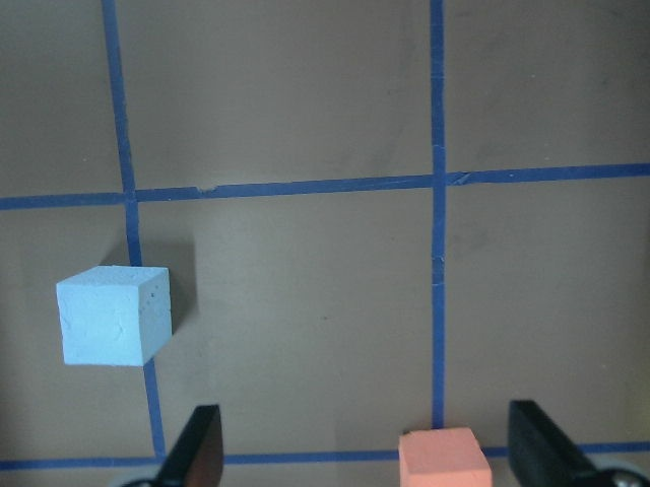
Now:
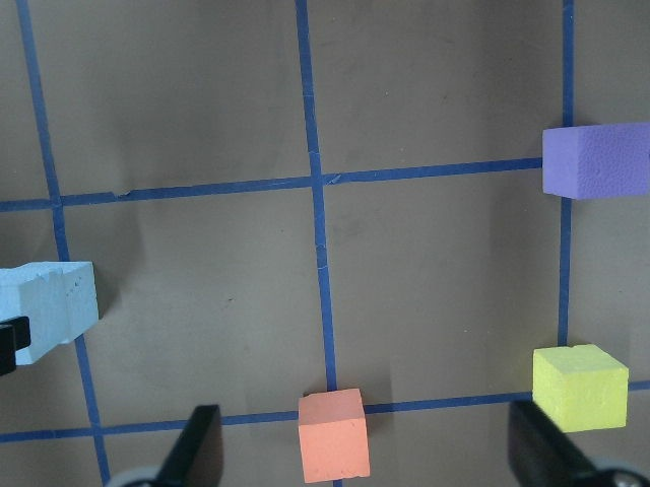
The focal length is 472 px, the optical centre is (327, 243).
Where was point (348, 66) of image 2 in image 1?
[488, 42]
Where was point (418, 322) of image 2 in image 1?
[548, 353]
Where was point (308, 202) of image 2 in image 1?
[426, 205]
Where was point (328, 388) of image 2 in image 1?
[433, 425]
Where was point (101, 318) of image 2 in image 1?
[174, 333]
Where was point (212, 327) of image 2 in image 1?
[302, 348]
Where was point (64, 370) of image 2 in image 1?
[128, 391]
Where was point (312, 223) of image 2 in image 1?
[429, 231]
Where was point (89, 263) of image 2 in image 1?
[165, 269]
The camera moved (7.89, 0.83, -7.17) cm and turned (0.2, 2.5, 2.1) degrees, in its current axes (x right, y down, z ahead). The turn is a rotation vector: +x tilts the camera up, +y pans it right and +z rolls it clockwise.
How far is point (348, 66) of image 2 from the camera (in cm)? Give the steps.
In image 1: (488, 42)
Lens distortion: small
Corrected for the turn = (488, 42) rotated by (-0.2, -2.5, -2.1) degrees = (458, 41)
Shift in x = 458 − 348 = 110 px
Pixels from centre = 458 − 327 = 131 px
Depth = (focal length × move right − pixels from centre × move ahead) / shift = (472 × 7.89 − 131 × (-7.17)) / 110 = (3724.08 − (-939.27)) / 110 = 4663.35 / 110 = 42.4 cm
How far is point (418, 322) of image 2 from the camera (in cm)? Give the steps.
In image 1: (548, 353)
Lens distortion: small
Corrected for the turn = (548, 353) rotated by (-0.2, -2.5, -2.1) degrees = (527, 345)
Shift in x = 527 − 418 = 109 px
Pixels from centre = 527 − 327 = 200 px
Depth = (focal length × move right − pixels from centre × move ahead) / shift = (472 × 7.89 − 200 × (-7.17)) / 109 = (3724.08 − (-1434)) / 109 = 5158.08 / 109 = 47.3 cm
